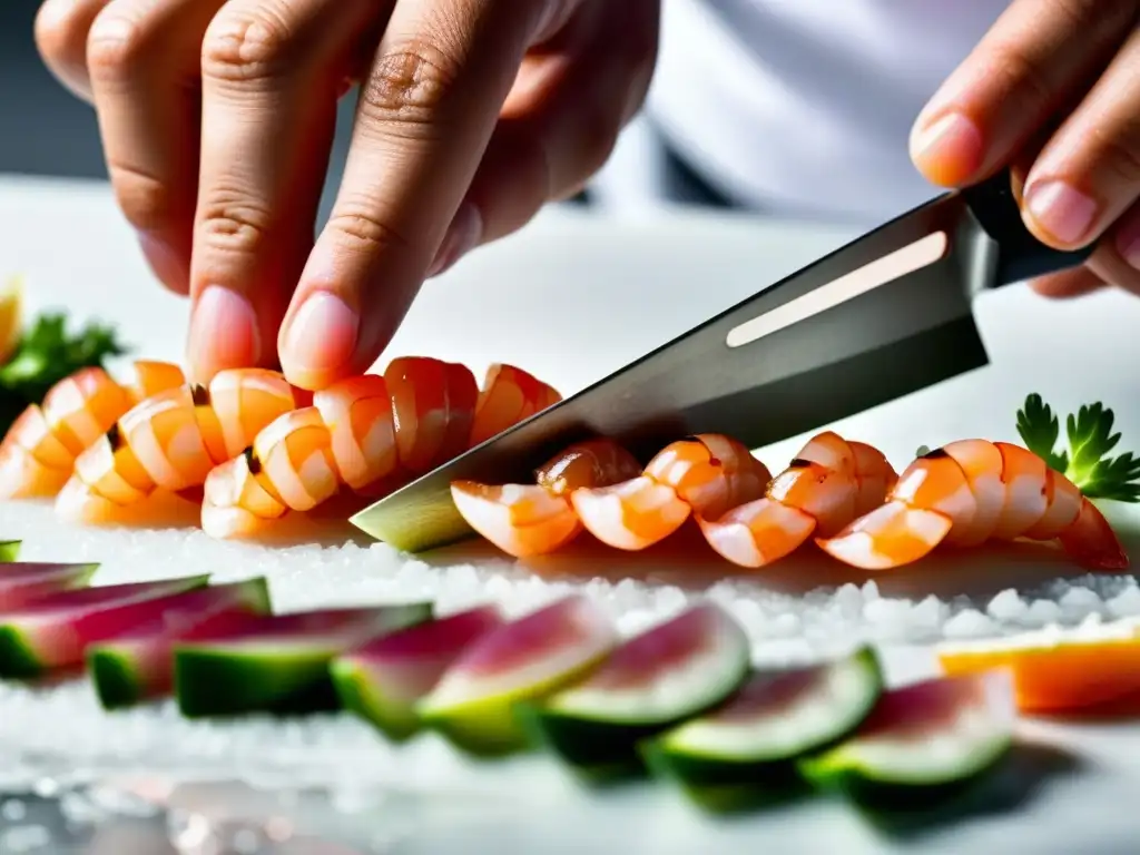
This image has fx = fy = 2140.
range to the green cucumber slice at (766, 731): 309 mm.
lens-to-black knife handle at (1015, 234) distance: 387 mm.
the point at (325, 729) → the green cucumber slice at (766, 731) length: 68 mm.
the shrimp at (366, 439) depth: 389 mm.
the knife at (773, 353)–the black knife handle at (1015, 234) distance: 49 mm.
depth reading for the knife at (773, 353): 391 mm.
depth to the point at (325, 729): 326 mm.
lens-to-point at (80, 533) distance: 401 mm.
